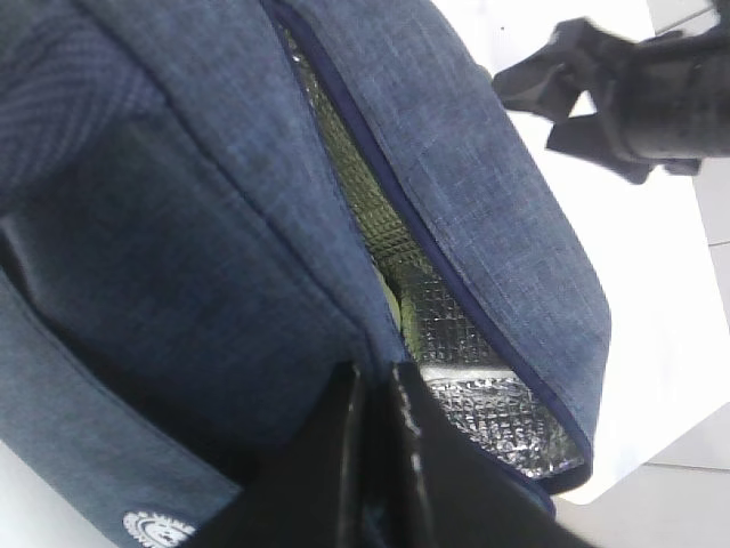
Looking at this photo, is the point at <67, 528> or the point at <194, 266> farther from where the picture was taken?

The point at <67, 528>

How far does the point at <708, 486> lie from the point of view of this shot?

105.4 centimetres

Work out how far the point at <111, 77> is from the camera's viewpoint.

9.5 centimetres

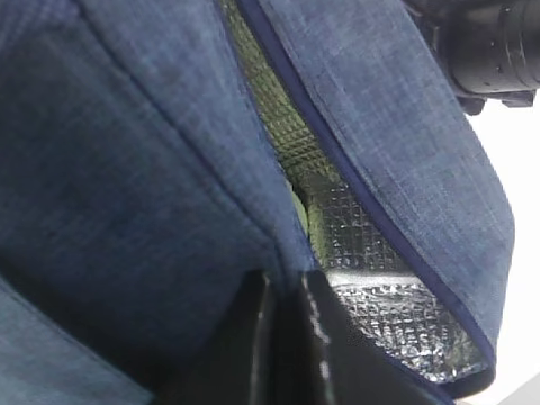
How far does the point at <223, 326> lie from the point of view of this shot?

9.4 centimetres

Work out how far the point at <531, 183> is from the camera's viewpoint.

57.2 centimetres

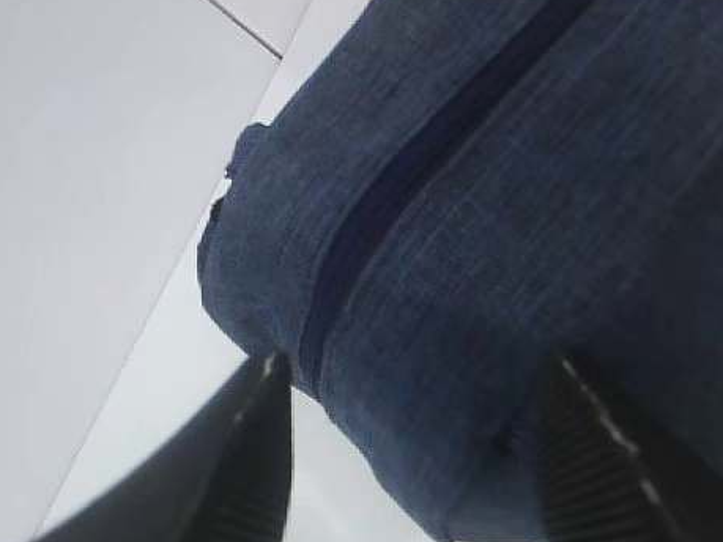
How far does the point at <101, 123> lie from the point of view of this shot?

48.3 centimetres

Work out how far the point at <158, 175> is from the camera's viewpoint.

52.5 centimetres

